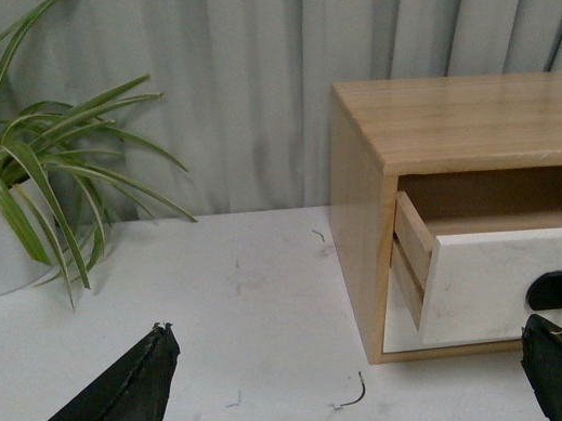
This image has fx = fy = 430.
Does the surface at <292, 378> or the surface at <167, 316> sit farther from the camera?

the surface at <167, 316>

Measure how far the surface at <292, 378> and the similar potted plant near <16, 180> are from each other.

374 mm

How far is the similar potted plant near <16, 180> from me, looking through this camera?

493 mm

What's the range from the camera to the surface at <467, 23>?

527 mm

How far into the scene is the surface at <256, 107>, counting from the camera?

594 mm

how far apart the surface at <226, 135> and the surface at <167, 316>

262 mm

